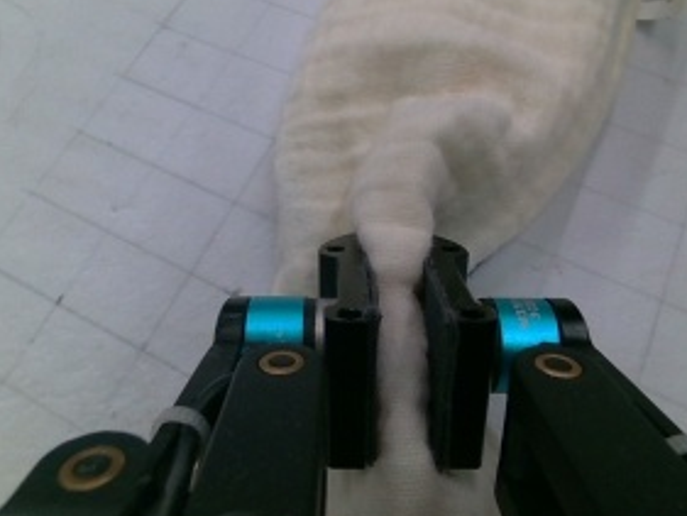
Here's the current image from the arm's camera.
In this image, the depth of point 74,365 is roughly 4in.
Point 211,157 sits 5in from the camera.
The camera is separated from point 394,169 by 4in.
The depth of point 387,426 is 3in.
